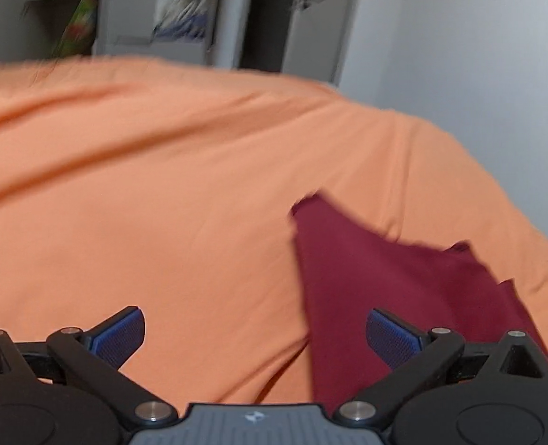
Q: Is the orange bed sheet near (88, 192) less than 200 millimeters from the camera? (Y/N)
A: N
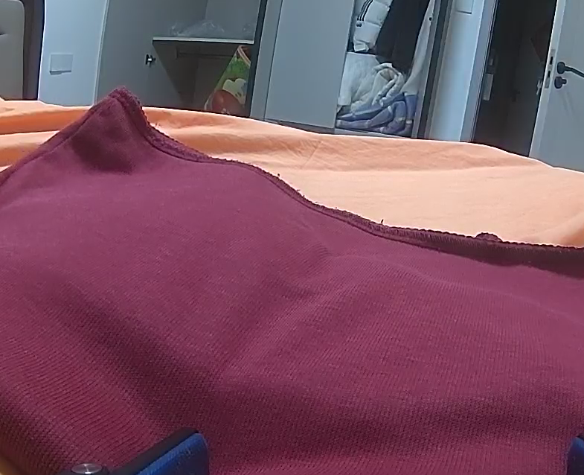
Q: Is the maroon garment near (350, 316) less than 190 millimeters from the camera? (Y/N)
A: Y
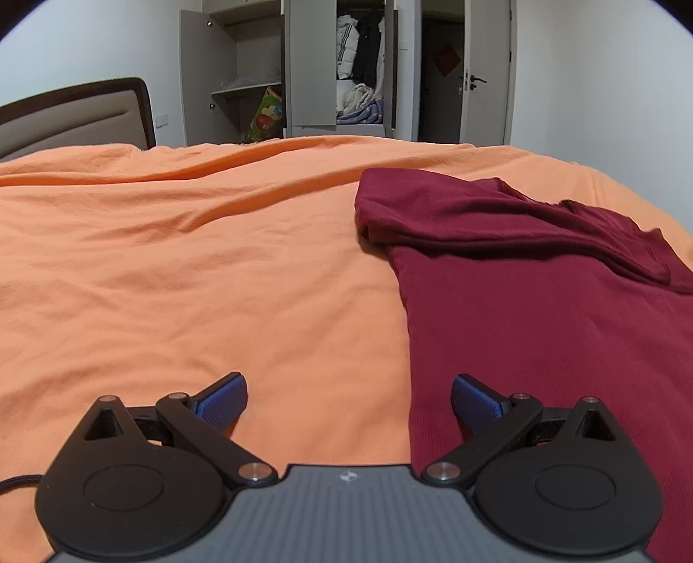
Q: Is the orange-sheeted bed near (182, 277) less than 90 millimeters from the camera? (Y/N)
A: N
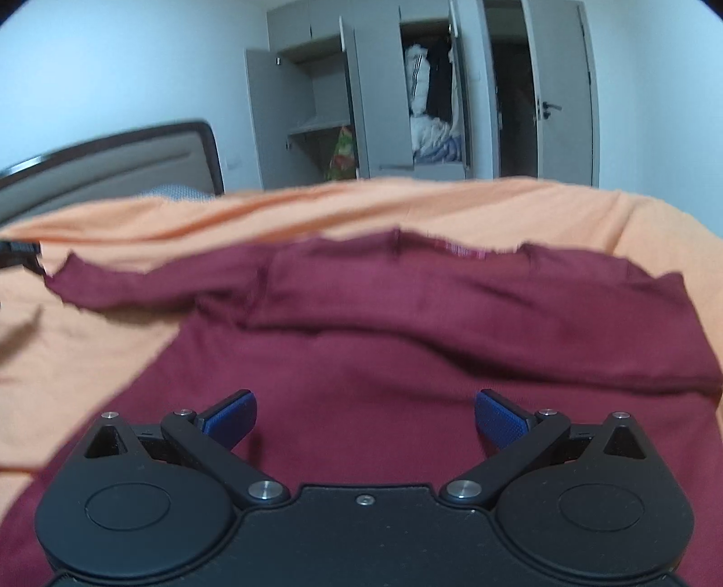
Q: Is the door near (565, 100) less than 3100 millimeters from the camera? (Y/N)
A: Y
